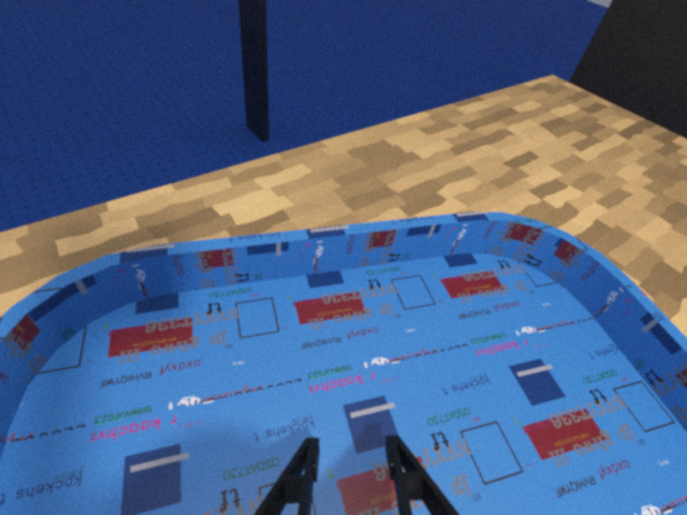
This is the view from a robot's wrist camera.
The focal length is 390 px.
The surface at [612, 278] lies at roughly 19 cm from the camera.
The surface at [466, 81] lies at roughly 206 cm from the camera.
The direct distance between the surface at [466, 81] and the surface at [366, 111] works out to 71 cm.
The camera is separated from the surface at [393, 343] by 18 cm.
The range from the camera to the surface at [366, 111] is 170 cm.
A straight line from the surface at [143, 317] to the surface at [631, 118] would be 45 cm long.
In this image, the depth of the surface at [143, 317] is roughly 17 cm.
The surface at [512, 456] has a depth from the camera of 15 cm.
